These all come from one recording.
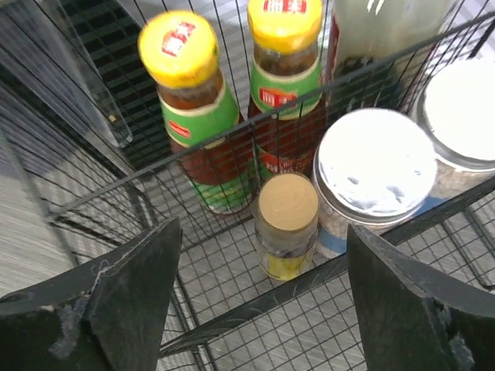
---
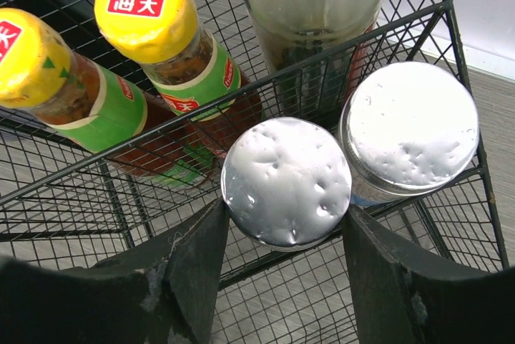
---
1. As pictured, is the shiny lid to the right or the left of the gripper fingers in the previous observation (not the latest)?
Right
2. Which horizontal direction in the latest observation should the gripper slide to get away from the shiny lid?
Right
